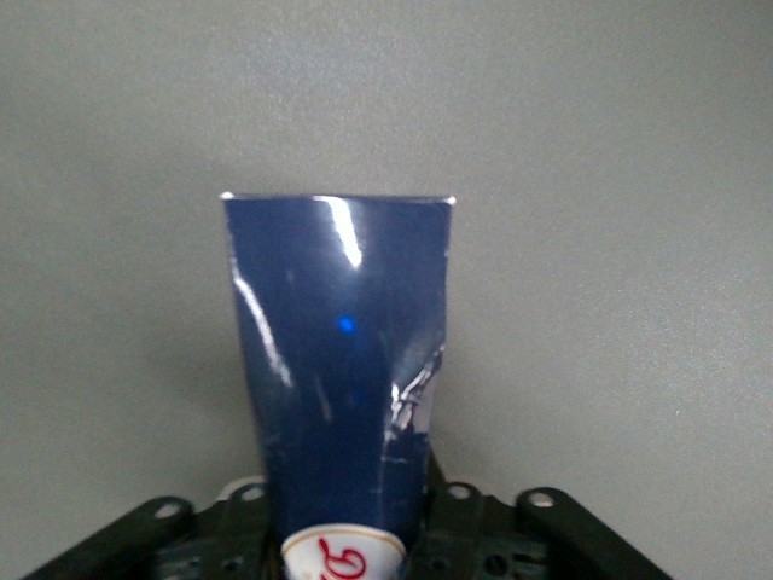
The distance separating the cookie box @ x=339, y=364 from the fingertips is 83 millimetres.
